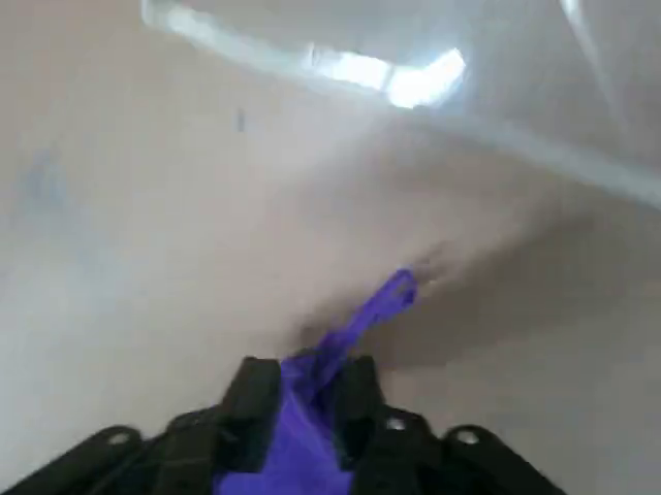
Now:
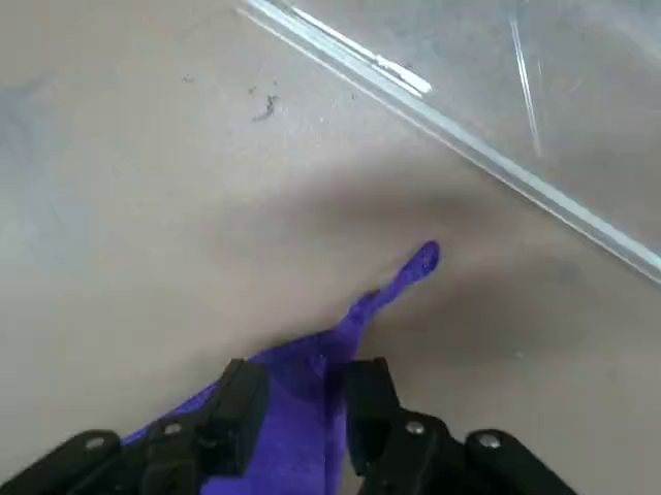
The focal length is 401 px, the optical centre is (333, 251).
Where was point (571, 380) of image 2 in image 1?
[616, 329]
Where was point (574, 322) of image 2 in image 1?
[605, 266]
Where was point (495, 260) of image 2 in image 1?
[500, 217]
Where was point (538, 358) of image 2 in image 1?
[572, 311]
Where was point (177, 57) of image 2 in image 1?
[161, 93]
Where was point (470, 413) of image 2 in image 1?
[510, 378]
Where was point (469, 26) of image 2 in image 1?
out of view
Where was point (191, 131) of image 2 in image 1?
[188, 156]
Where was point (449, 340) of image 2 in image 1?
[471, 307]
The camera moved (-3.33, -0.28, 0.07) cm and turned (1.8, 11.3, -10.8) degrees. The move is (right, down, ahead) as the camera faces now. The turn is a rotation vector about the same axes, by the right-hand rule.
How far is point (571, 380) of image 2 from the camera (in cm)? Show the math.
Match in image 1: (616, 329)
Lens distortion: small
Without the rotation = (616, 329) rotated by (-1.8, -11.3, 10.8) degrees = (495, 373)
Shift in x = 495 − 571 = -76 px
Pixels from centre = 495 − 333 = 162 px
Depth = (focal length × move right − pixels from centre × move ahead) ÷ shift = (401 × (-3.33) − 162 × 0.07) ÷ (-76) = (-1335.33 − 11.34) ÷ (-76) = -1346.67 ÷ (-76) = 17.7 cm
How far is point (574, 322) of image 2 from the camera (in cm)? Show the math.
Match in image 1: (605, 266)
Lens distortion: small
Without the rotation = (605, 266) rotated by (-1.8, -11.3, 10.8) degrees = (495, 315)
Shift in x = 495 − 574 = -79 px
Pixels from centre = 495 − 333 = 162 px
Depth = (focal length × move right − pixels from centre × move ahead) ÷ shift = (401 × (-3.33) − 162 × 0.07) ÷ (-79) = (-1335.33 − 11.34) ÷ (-79) = -1346.67 ÷ (-79) = 17.0 cm
